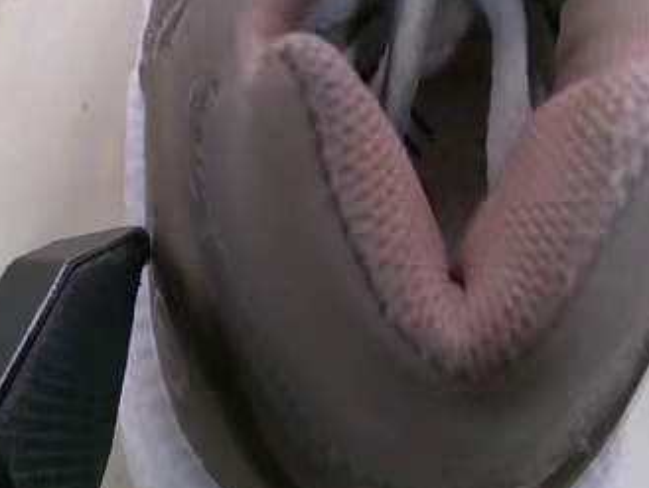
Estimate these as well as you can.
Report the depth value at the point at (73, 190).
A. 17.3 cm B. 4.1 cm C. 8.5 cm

A

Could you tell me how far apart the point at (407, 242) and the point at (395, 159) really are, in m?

0.007 m

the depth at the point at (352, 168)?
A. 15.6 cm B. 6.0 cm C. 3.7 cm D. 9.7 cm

B

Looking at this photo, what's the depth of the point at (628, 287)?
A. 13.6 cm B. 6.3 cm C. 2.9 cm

B

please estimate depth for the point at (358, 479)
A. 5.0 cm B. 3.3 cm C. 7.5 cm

C

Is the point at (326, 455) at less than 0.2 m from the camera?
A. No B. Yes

B

